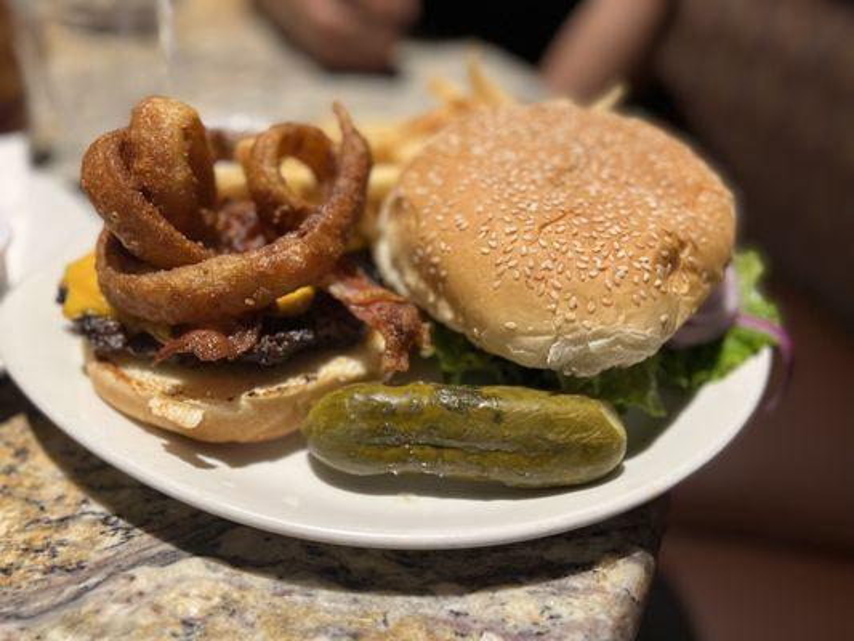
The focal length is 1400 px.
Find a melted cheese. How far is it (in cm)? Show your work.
Location: (98, 305)
Endpoints: (66, 295), (306, 308)
Span in pixels = √((306 - 66)² + (308 - 295)²) = 240 px
Physical span ≈ 8.3 cm
Depth = focal length × physical span / span in pixels = 1400 × 8.3 / 240 = 48.4 cm
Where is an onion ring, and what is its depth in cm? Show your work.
Location: (247, 268)
Endpoints: (112, 303), (362, 207)
Span in pixels = √((362 - 112)² + (303 - 207)²) = 268 px
Physical span ≈ 8.8 cm
Depth = focal length × physical span / span in pixels = 1400 × 8.8 / 268 = 46.0 cm
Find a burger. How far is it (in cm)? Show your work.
Location: (572, 255)
Endpoints: (390, 197), (777, 319)
Span in pixels = √((777 - 390)² + (319 - 197)²) = 406 px
Physical span ≈ 14.3 cm
Depth = focal length × physical span / span in pixels = 1400 × 14.3 / 406 = 49.3 cm
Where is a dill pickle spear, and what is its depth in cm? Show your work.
Location: (467, 435)
Endpoints: (303, 425), (624, 441)
Span in pixels = √((624 - 303)² + (441 - 425)²) = 321 px
Physical span ≈ 10.2 cm
Depth = focal length × physical span / span in pixels = 1400 × 10.2 / 321 = 44.5 cm
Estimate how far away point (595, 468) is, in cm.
44.6
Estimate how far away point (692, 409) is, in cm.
49.5
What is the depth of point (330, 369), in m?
0.483
